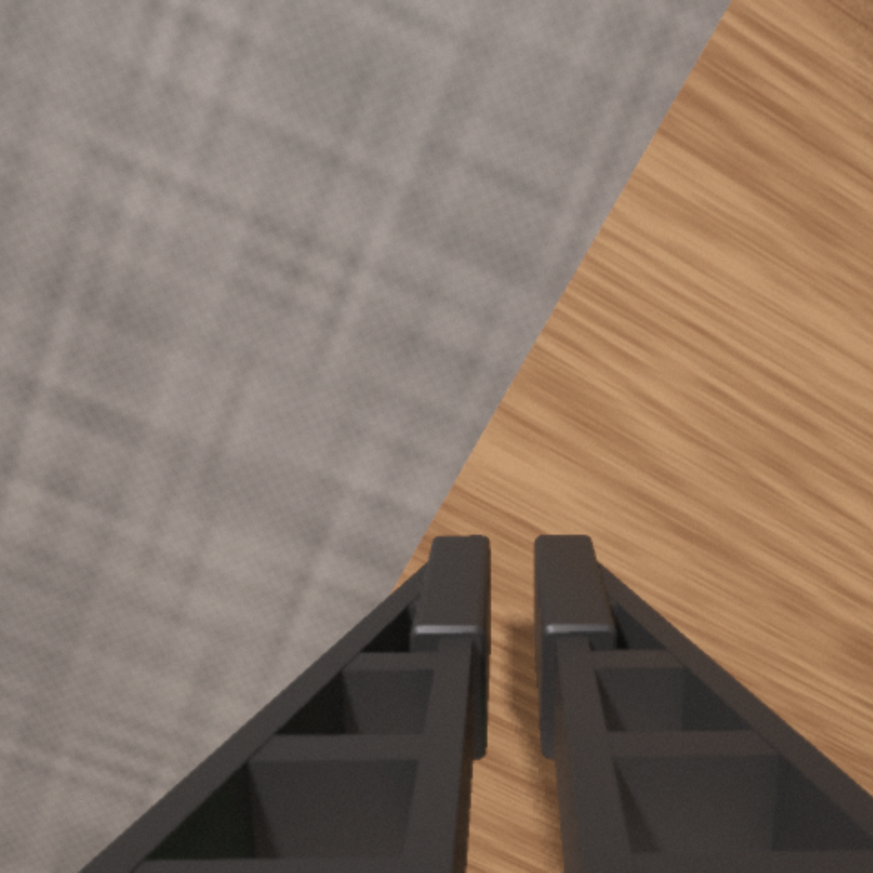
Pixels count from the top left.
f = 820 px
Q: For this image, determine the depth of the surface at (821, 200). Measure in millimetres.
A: 116 mm
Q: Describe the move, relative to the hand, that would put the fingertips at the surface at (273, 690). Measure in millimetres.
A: left by 39 mm / down by 26 mm / forward by 18 mm
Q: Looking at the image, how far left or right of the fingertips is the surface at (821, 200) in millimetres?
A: right by 44 mm
